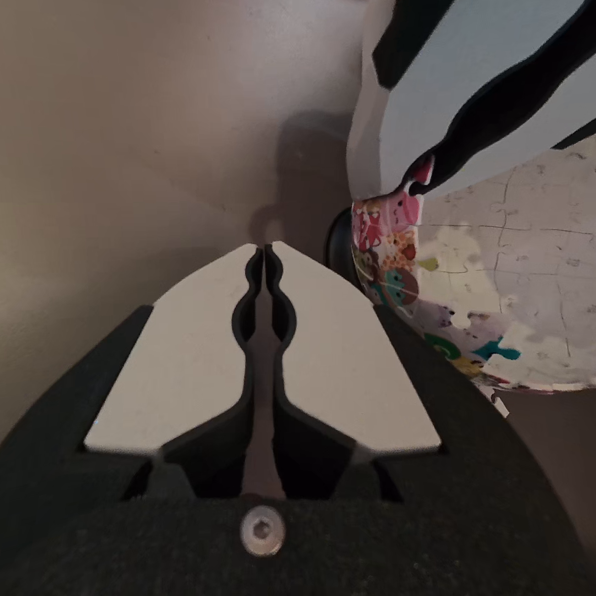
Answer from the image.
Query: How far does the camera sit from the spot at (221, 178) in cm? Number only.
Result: 17.0
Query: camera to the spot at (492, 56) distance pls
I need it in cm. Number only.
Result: 8.5
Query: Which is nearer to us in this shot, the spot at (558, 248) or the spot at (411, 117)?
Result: spot at (411, 117)
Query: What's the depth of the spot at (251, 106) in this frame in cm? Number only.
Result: 19.1
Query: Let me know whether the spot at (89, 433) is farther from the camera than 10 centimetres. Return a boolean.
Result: False
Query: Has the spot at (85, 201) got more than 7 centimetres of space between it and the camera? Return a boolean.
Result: True
